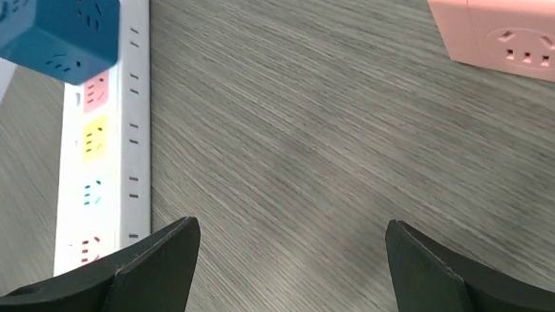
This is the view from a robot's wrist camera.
L/R of the blue cube plug at (57,22) w.r.t. gripper: left
the white power strip at (103,218) approach-axis distance ahead of gripper: 6.6 centimeters
sideways alignment to the white power strip at (103,218): left 13.3 centimeters
the blue cube plug at (57,22) depth estimate: 24.5 centimeters
